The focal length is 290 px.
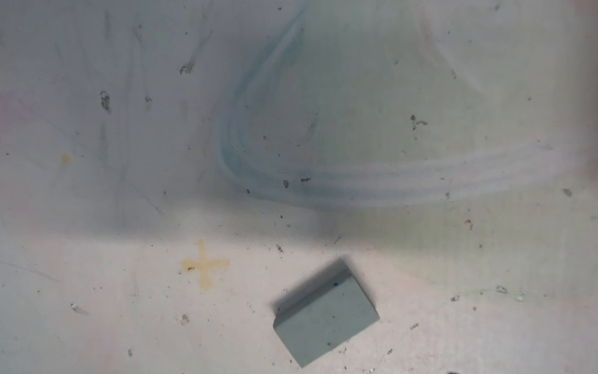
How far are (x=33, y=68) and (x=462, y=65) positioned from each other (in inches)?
7.47

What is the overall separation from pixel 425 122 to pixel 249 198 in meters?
0.084

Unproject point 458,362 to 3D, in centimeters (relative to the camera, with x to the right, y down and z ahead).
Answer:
(7.8, 8.0, 13.6)

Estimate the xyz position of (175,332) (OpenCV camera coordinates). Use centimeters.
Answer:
(-6.4, 7.0, 14.4)

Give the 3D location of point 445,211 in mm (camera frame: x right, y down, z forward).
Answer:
(66, 11, 131)

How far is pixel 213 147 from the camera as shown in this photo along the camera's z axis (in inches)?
5.34

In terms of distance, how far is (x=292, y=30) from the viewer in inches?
5.10

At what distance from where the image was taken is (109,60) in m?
0.135

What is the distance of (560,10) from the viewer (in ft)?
0.402

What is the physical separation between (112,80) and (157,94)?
2.2 cm

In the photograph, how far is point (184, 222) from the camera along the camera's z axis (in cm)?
13.9

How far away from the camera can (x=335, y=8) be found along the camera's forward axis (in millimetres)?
128

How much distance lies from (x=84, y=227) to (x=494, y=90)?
0.197 m

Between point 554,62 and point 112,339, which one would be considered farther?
point 112,339

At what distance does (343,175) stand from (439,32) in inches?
2.63

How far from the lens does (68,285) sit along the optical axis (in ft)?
0.477

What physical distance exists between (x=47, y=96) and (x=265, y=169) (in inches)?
4.18

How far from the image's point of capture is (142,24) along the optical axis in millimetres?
133

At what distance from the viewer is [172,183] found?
0.453 ft
